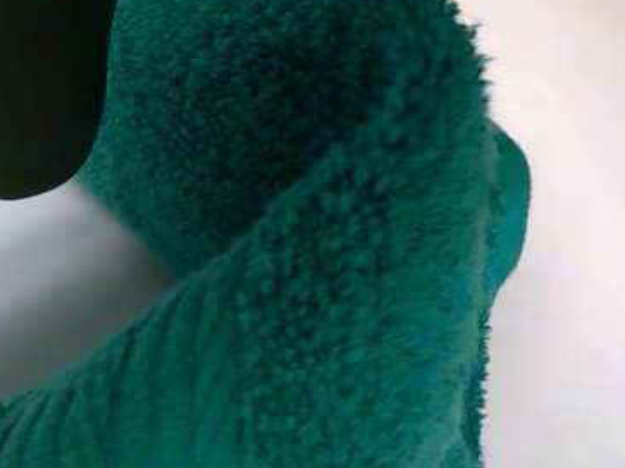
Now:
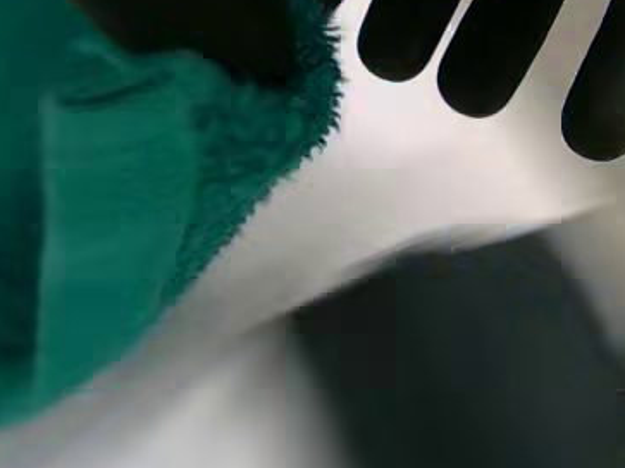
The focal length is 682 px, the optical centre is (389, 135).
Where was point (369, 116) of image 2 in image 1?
out of view
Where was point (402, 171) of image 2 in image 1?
out of view
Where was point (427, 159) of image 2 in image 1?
out of view
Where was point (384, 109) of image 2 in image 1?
out of view
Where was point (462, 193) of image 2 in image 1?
out of view
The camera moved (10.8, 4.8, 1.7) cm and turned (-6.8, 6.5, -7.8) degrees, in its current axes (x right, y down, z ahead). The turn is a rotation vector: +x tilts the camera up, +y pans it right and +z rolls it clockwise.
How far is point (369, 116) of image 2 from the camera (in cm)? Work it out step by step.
Same point in image 1: out of view, so can't triangulate
Estimated depth ≈ 33.1 cm
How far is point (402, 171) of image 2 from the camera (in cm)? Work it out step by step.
Same point in image 1: out of view, so can't triangulate
Estimated depth ≈ 33.0 cm
